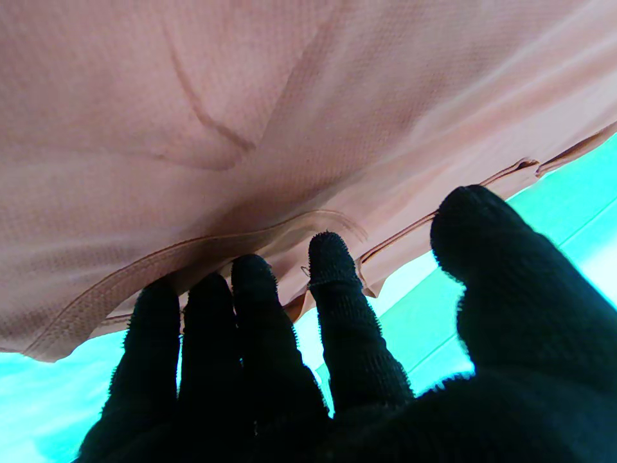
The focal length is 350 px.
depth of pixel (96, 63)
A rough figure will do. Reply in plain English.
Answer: Pixel (96, 63) lies at roughly 6 centimeters from the camera.
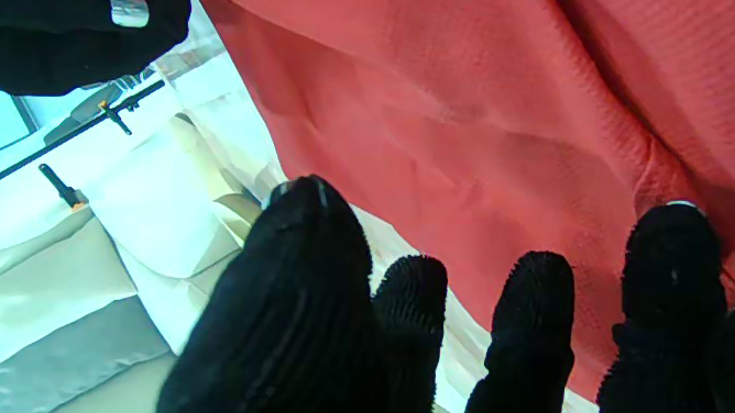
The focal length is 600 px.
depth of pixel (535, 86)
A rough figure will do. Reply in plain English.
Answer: Pixel (535, 86) lies at roughly 13 centimeters from the camera.
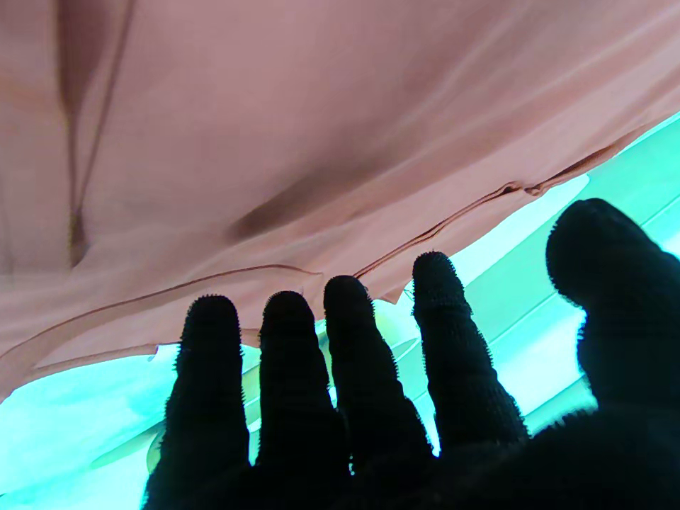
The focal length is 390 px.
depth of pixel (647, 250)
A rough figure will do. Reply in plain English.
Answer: Pixel (647, 250) lies at roughly 6 centimeters from the camera.
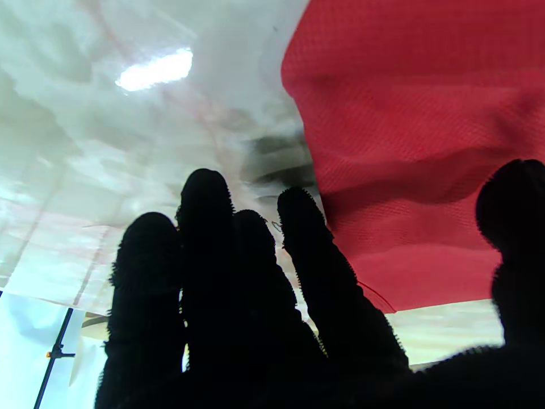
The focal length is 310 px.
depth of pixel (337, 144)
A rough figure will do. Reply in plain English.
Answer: Pixel (337, 144) lies at roughly 11 centimeters from the camera.
